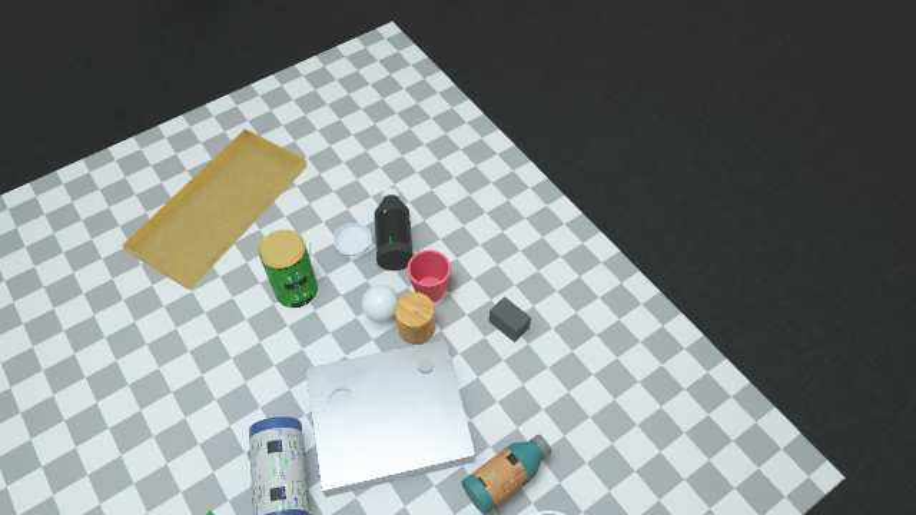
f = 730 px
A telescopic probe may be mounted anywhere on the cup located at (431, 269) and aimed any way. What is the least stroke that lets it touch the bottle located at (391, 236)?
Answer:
1.8cm
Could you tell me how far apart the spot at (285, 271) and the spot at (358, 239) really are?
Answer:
18.4cm
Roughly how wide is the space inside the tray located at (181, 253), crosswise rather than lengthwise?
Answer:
13.0cm
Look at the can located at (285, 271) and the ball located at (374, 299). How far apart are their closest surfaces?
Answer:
7.9cm
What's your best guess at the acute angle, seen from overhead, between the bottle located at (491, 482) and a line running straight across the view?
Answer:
37°
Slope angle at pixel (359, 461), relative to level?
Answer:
0°
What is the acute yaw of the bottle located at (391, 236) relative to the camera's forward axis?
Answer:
6°
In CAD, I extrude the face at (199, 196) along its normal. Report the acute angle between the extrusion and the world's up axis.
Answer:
0°
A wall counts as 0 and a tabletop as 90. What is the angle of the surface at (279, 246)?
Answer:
90°
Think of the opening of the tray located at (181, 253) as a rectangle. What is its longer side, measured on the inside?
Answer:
28.9cm
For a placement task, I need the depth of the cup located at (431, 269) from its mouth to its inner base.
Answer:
5.8cm
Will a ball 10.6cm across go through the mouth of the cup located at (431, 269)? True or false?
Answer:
False
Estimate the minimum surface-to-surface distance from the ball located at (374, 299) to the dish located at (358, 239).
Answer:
8.2cm
